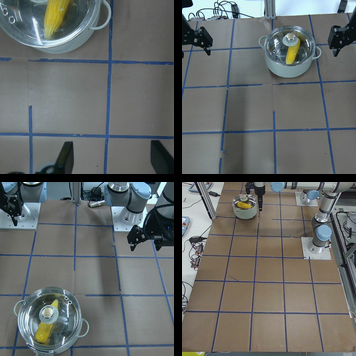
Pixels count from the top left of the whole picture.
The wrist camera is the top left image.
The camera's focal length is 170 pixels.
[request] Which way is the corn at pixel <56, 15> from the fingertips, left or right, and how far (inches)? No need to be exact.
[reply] 5 in to the left.
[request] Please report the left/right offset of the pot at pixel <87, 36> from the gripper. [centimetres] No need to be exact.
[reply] 4 cm to the left.
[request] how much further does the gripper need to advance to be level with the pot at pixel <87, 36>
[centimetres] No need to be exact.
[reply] 30 cm.
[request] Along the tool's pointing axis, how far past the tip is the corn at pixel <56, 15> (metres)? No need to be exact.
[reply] 0.27 m.
